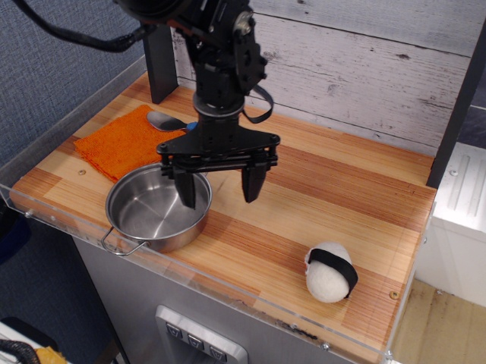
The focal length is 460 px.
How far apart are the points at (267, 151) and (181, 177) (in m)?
0.079
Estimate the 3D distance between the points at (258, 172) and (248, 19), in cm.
13.7
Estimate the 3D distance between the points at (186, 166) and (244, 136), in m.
0.055
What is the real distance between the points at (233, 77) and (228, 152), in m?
0.071
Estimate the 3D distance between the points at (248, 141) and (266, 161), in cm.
2.3
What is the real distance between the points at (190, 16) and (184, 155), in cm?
15.2
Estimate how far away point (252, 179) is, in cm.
39.9
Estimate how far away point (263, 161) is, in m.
0.389
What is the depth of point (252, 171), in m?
0.392
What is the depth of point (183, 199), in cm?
40.7
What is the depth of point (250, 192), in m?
0.413
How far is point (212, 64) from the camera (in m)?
0.319
